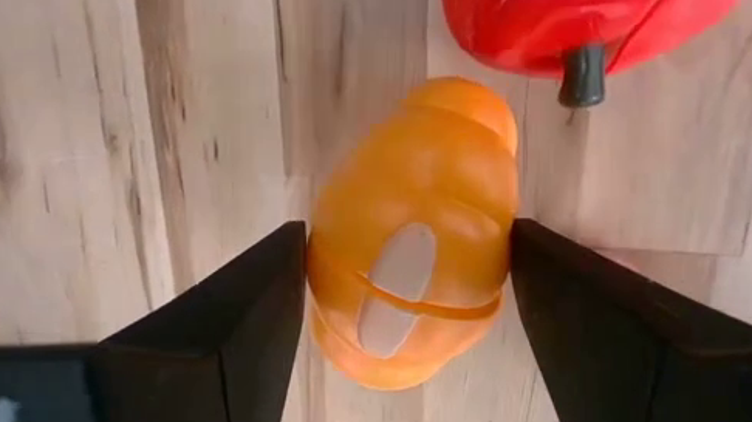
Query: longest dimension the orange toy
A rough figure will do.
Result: ~7 centimetres.
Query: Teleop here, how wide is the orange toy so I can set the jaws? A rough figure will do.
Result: ~4 centimetres.
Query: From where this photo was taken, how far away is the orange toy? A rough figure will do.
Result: ~9 centimetres.
